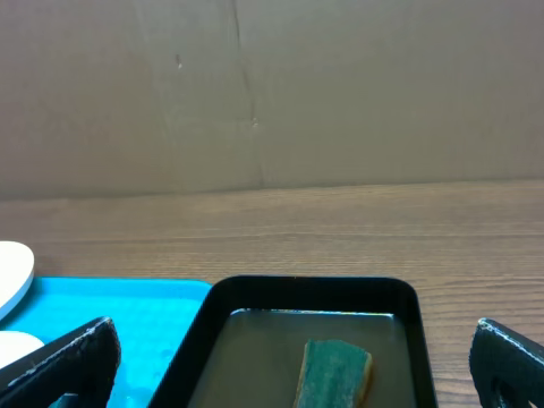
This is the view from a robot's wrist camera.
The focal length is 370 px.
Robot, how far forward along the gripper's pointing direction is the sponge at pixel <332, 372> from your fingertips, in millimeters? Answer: 116 mm
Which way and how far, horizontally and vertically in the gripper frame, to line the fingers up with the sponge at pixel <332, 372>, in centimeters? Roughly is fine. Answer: right by 3 cm / down by 15 cm
